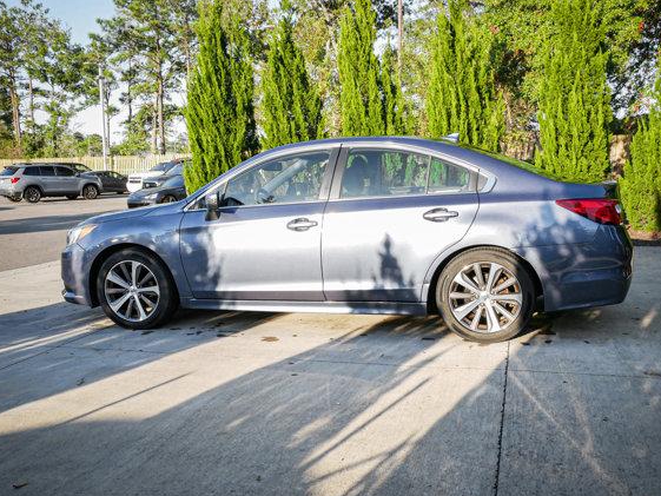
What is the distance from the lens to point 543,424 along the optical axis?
3038 millimetres

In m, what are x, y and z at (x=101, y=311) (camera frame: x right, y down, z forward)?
(-2.50, 0.70, 6.31)

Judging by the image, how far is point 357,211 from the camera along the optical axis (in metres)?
4.76

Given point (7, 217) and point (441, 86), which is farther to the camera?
point (7, 217)

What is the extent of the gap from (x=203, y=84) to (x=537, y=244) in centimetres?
886

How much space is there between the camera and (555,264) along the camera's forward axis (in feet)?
14.2

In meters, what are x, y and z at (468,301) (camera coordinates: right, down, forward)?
(1.11, 0.43, 4.55)

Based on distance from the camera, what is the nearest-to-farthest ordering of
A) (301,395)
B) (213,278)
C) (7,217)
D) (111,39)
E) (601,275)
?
(301,395), (601,275), (213,278), (7,217), (111,39)

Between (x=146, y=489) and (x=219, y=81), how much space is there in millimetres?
10045

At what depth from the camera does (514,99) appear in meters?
27.5

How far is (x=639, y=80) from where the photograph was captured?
20.8 meters

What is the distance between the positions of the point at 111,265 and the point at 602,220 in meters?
4.35

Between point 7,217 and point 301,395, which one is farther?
point 7,217

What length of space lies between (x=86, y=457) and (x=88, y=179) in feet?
95.3

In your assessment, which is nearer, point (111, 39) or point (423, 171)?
point (423, 171)

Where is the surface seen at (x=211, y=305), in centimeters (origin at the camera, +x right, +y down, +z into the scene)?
(-110, 53, 528)

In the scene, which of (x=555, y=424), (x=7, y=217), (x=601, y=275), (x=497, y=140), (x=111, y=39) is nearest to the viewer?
(x=555, y=424)

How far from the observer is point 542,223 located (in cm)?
434

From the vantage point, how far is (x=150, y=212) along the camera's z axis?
18.1 feet

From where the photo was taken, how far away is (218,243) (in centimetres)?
514

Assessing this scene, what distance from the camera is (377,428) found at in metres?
3.11

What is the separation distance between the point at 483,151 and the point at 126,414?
11.4 feet

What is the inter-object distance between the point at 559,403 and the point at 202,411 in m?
2.14
